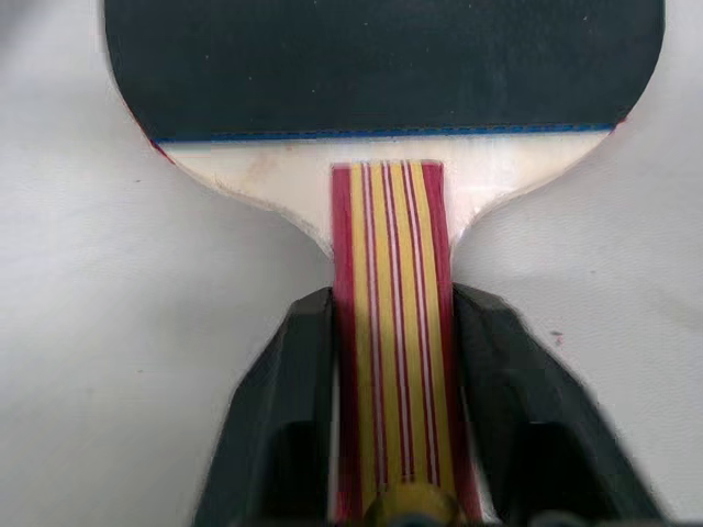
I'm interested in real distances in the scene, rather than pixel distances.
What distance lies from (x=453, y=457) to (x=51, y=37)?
0.161 meters

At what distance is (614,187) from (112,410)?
0.148 m

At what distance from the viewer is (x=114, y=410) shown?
10.6 centimetres

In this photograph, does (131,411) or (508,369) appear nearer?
(508,369)

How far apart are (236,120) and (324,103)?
0.022 meters

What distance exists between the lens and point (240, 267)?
11.7cm

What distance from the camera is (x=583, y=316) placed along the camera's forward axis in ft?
0.373

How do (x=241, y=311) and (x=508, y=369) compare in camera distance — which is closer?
(x=508, y=369)

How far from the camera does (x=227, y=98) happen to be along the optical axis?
10.6 centimetres

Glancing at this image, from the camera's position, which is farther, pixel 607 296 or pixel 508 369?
pixel 607 296

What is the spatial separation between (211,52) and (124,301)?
0.223 feet

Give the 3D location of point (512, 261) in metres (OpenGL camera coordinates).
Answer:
(0.046, 0.000, -0.119)

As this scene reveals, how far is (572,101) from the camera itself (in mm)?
107

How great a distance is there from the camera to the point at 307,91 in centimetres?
10.7

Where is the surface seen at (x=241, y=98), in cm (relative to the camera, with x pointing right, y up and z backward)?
(-2.6, 4.1, -10.6)

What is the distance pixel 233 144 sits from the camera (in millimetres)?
104

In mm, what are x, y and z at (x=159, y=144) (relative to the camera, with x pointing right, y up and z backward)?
(-44, 29, -103)

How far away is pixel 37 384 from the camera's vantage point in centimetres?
10.8

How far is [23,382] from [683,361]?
6.64 inches

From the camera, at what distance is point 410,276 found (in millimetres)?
88

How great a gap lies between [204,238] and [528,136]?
0.088 meters
